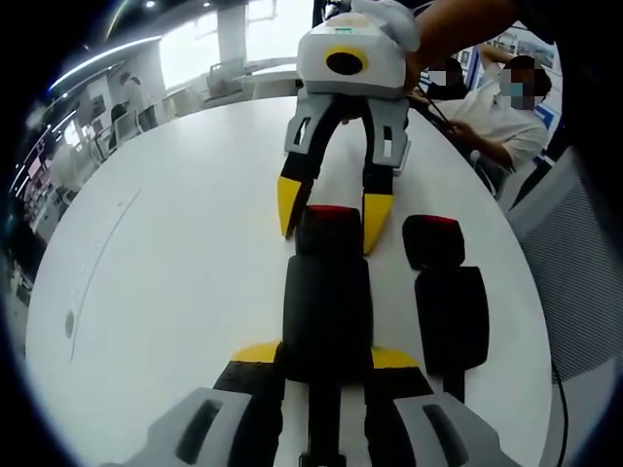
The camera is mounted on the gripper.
viewer distance to the surface at (164, 364) (centimetres): 10
distance camera to the surface at (374, 216) (centimetres): 15
the surface at (425, 161) depth from viewpoint (centimetres): 27
which farther the surface at (273, 253) vs the surface at (425, 166): surface at (425, 166)
the surface at (273, 253) to the surface at (223, 161) dist (centimetres): 19
the surface at (374, 216) to the surface at (164, 364) dist (centimetres): 20
distance between the surface at (425, 166) and the surface at (425, 161) (centimetres): 2
